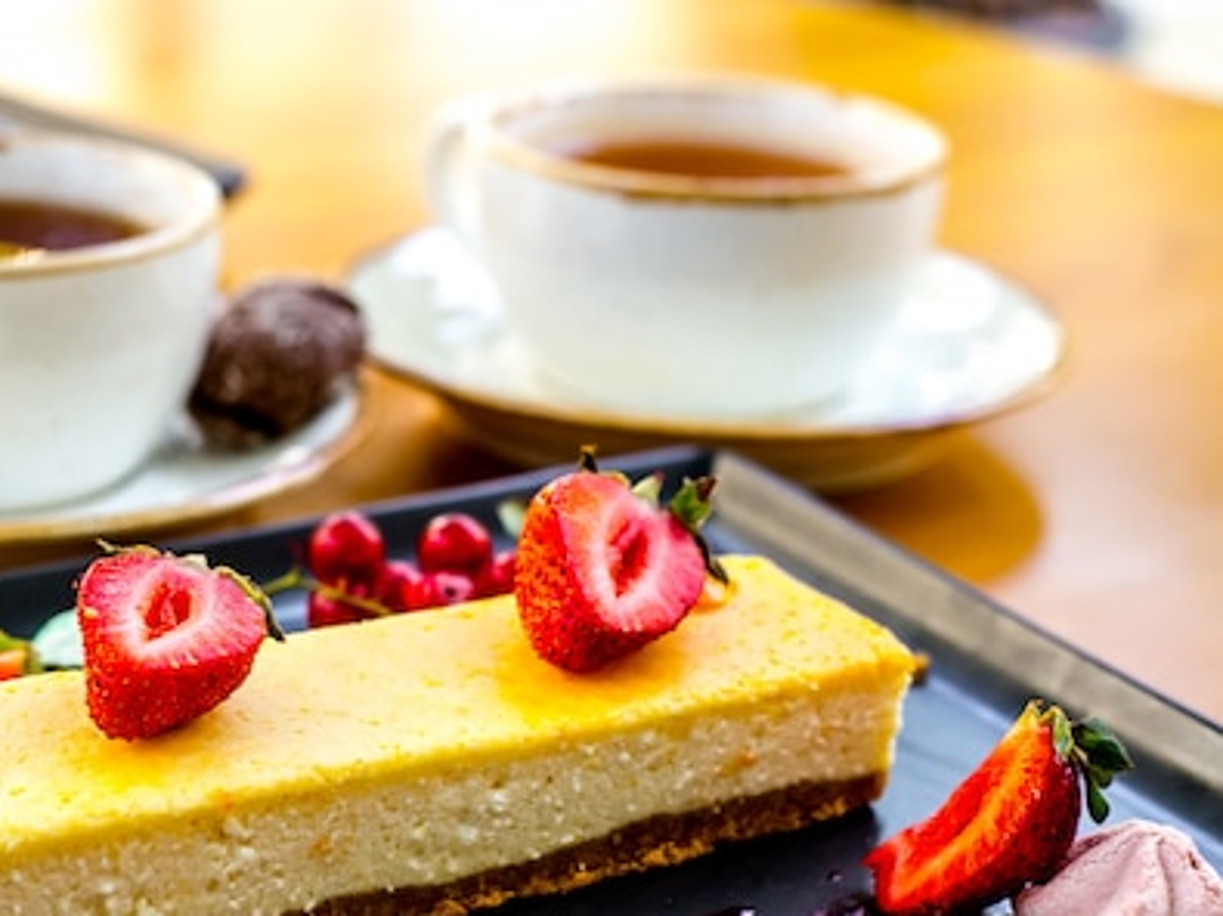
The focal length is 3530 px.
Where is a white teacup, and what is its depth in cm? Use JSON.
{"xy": [688, 236], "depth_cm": 65.2}
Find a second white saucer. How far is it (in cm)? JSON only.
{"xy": [812, 447], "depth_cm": 65.2}
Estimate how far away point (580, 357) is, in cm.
67.9
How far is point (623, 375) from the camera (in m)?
0.675
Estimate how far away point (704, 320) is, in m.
0.661
